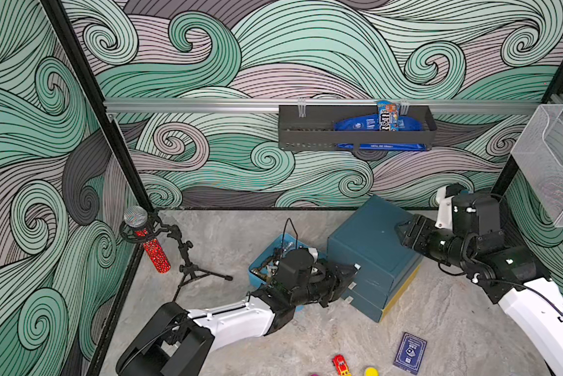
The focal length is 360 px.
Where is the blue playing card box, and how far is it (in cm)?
(410, 351), 89.1 cm
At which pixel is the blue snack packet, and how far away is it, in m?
(362, 121), 0.941 m
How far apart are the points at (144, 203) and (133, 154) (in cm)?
18.5
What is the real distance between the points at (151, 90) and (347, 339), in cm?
84.0
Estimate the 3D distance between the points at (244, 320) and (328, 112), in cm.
62.2
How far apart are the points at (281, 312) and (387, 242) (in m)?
0.334
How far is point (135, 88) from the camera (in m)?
0.950
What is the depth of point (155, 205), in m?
1.262
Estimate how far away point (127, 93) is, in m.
0.963
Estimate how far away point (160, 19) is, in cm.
82.4
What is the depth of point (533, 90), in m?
0.958
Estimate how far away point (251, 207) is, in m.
1.270
